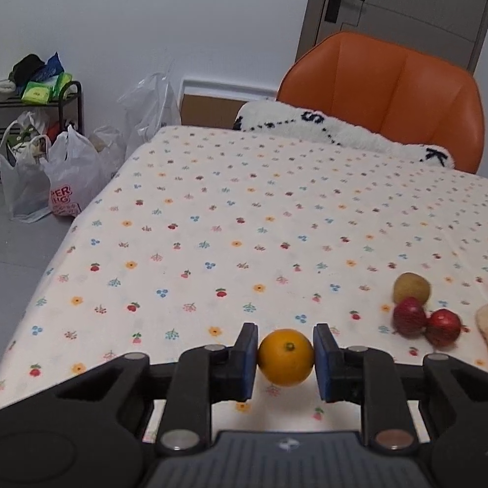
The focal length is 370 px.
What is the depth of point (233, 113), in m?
1.554
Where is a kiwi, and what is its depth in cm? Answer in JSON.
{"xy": [410, 284], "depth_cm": 24.4}
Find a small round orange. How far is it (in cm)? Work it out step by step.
Position in the image: (284, 350)
Edge pixels: (285, 328), (285, 386)
Span in the image = 386 − 328 = 58 px
Physical span ≈ 2.2 cm
Depth = focal length × physical span / span in the image = 370 × 2.2 / 58 = 14.0 cm
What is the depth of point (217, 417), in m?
0.163
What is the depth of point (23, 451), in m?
0.045
